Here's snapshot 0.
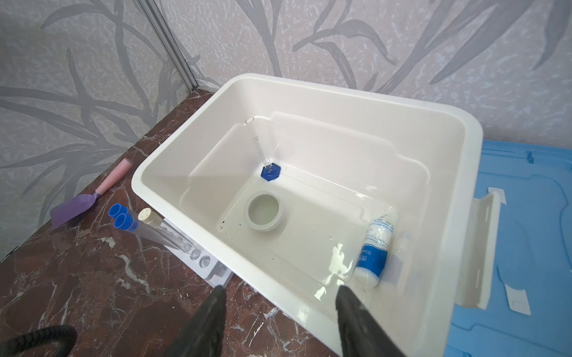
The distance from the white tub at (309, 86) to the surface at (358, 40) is 186 mm.
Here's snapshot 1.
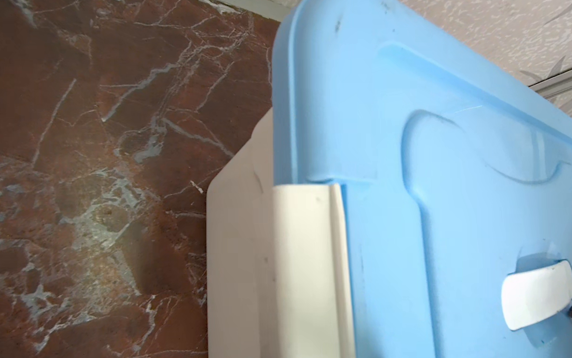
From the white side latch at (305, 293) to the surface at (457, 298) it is 72 mm.
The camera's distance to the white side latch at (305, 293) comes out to 81 mm.
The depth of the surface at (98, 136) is 230 mm.
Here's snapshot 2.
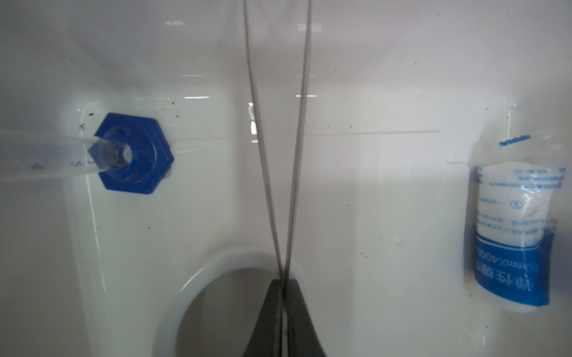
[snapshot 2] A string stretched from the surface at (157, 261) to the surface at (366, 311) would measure 141 mm.
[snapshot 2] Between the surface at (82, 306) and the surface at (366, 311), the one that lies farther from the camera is the surface at (366, 311).
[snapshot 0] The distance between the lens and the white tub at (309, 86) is 275 mm.
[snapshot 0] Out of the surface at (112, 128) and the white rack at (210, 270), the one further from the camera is the surface at (112, 128).
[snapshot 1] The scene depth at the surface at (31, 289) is 195 mm.
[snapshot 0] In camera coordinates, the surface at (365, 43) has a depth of 369 mm.
